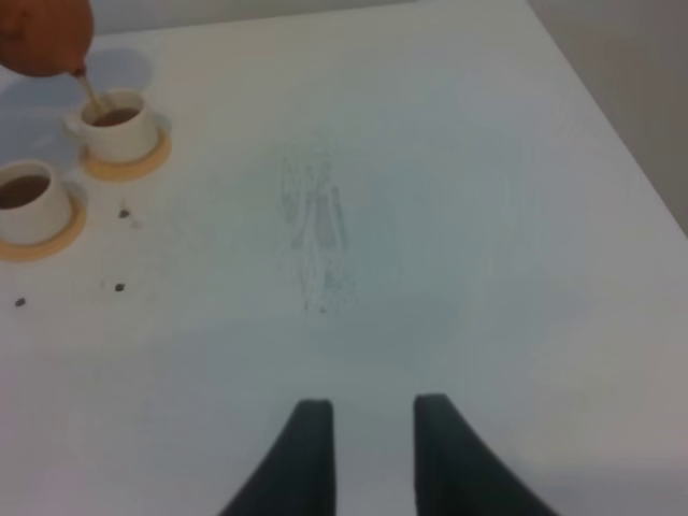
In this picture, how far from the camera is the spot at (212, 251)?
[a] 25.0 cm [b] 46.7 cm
b
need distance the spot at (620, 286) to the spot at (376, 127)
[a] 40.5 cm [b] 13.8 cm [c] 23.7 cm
c
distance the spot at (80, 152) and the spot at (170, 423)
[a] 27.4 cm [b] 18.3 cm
a
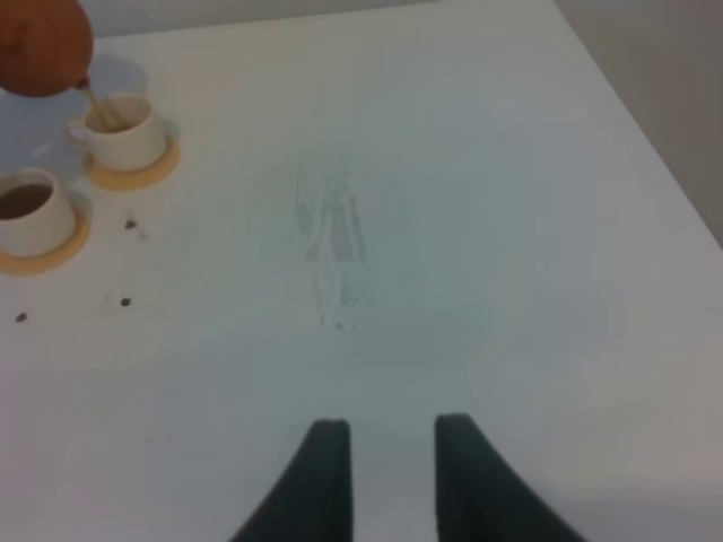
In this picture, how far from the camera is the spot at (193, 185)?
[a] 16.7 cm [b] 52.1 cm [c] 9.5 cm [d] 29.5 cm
b
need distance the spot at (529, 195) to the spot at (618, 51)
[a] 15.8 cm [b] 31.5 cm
b
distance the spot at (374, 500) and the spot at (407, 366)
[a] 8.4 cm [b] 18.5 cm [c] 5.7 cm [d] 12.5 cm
a
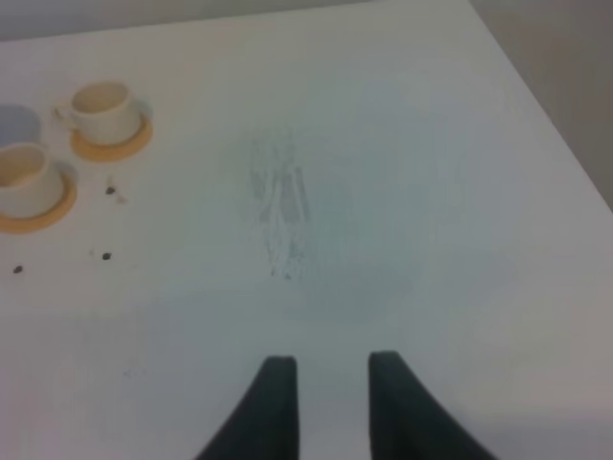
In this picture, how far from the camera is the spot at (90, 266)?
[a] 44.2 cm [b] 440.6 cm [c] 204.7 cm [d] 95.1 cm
a
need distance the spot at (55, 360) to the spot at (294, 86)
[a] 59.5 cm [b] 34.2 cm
b
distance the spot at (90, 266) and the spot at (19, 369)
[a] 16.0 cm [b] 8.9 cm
b
